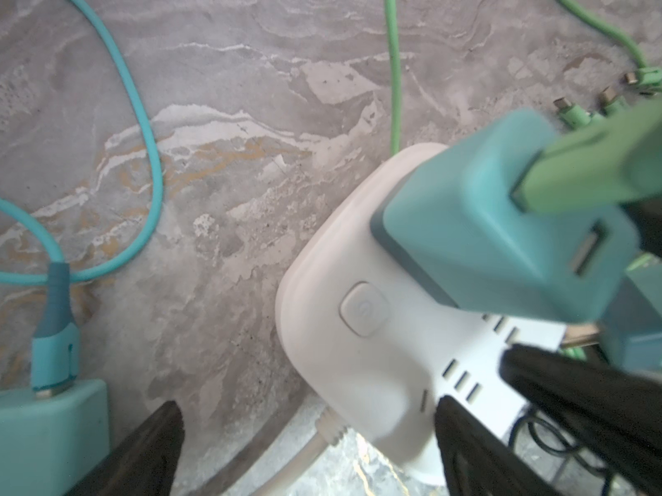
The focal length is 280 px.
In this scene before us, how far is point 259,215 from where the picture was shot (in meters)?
0.118

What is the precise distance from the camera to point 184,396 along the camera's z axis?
0.103 metres

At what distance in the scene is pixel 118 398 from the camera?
9.7 centimetres

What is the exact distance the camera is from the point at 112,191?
0.102m

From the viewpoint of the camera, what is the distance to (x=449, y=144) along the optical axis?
151 millimetres

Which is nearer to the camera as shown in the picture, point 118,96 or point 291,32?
point 118,96

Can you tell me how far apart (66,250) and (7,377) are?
0.045 metres

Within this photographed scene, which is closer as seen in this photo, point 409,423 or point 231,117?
point 409,423

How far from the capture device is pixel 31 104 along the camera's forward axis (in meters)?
0.096

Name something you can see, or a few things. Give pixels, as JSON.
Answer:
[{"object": "teal cable", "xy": [157, 174]}]

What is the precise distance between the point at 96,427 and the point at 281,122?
0.419ft

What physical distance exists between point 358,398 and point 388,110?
122 mm

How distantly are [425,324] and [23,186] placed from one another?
154 mm

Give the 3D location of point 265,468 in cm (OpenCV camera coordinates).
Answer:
(-2.7, 8.4, 11.0)

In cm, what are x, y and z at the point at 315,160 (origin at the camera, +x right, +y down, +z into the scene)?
(-0.8, -3.7, 12.8)

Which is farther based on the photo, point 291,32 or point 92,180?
point 291,32

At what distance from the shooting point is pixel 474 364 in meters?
0.106

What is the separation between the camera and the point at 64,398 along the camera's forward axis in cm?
7.5
